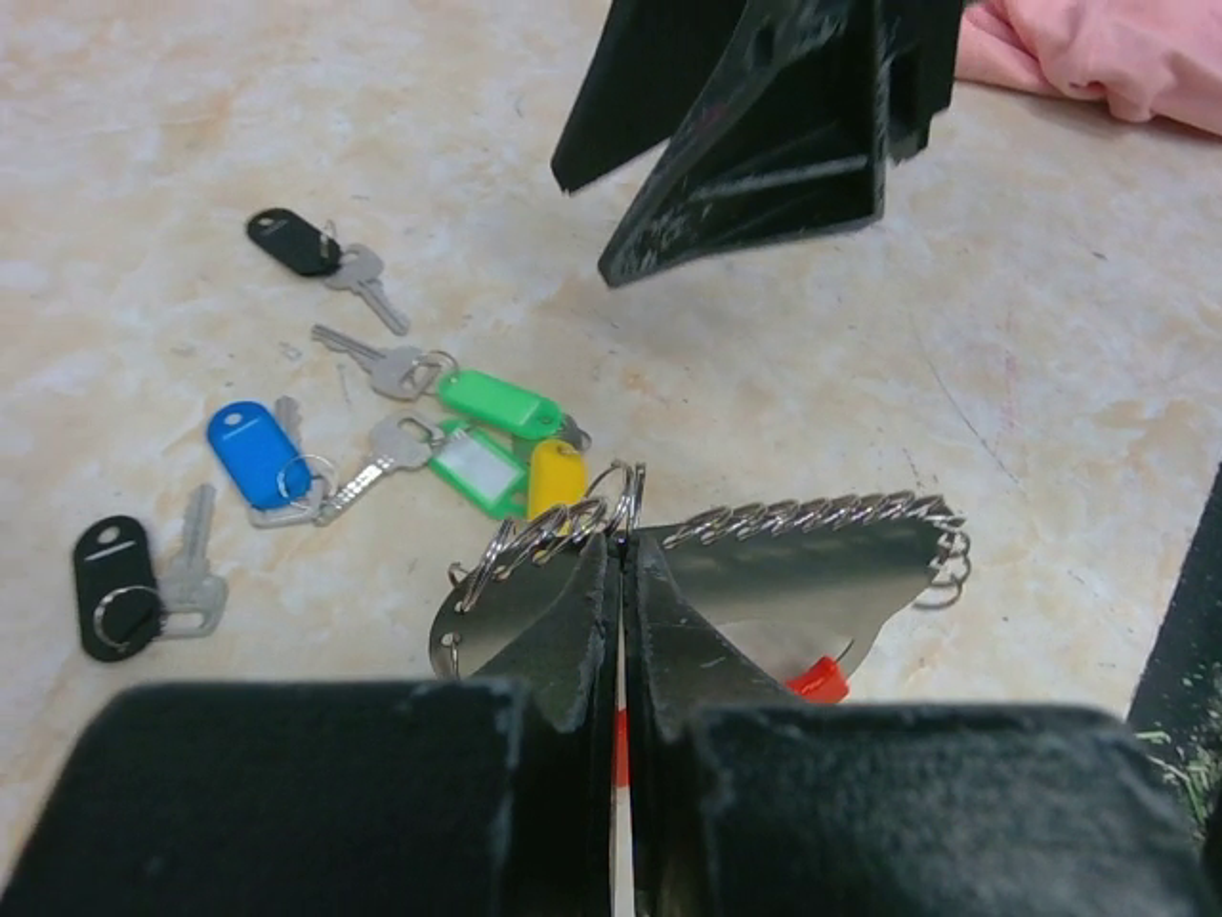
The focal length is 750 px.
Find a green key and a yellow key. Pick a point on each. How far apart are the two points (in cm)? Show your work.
Green key: at (472, 392), depth ≈ 27.5 cm
Yellow key: at (558, 467), depth ≈ 25.6 cm
Difference across the image ≈ 4.3 cm
Depth difference = 27.5 − 25.6 = 1.9 cm
Total distance = √(difference across the image² + depth difference²) = √(4.3² + 1.9²) = 4.7 cm
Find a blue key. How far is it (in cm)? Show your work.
Pixel: (249, 440)
Edge pixels: (230, 474), (285, 436)
Size in the image = √((285 − 230)² + (474 − 436)²) = 67 px
Physical size ≈ 2.1 cm
Distance from the camera = focal length × physical size / size in the image = 750 × 2.1 / 67 = 23.5 cm
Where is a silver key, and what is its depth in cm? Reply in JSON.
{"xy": [358, 276], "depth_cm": 30.5}
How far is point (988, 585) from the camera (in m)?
0.267
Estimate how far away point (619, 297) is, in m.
0.319
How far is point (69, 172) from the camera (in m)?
0.317
